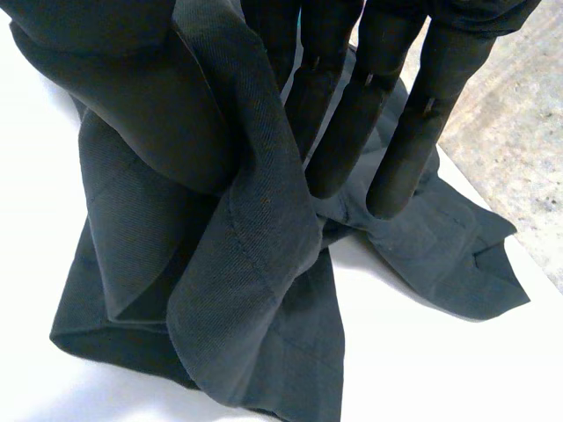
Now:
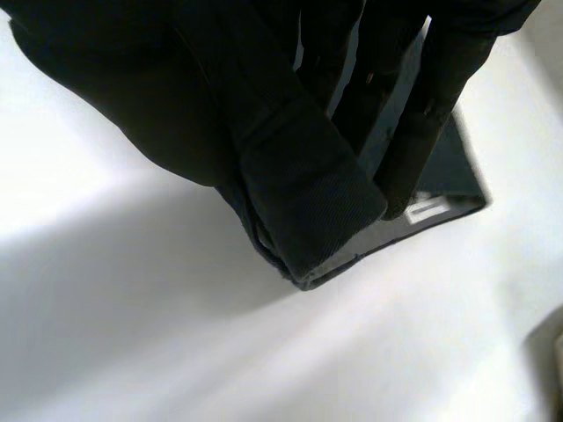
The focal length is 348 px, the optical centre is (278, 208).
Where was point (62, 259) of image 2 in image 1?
out of view
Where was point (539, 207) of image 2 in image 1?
[545, 381]
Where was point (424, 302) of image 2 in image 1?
out of view
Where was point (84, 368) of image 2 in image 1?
out of view
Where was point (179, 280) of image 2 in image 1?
out of view
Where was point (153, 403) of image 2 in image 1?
out of view
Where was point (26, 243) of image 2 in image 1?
out of view
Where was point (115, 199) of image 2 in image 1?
out of view
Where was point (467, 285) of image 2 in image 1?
out of view
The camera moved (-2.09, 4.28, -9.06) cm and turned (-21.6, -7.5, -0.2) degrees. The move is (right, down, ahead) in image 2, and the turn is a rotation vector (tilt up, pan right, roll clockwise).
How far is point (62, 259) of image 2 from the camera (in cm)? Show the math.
Same point in image 1: out of view, so can't triangulate
Depth ≈ 19.8 cm
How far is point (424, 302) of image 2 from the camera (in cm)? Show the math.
Same point in image 1: out of view, so can't triangulate
Depth ≈ 30.2 cm
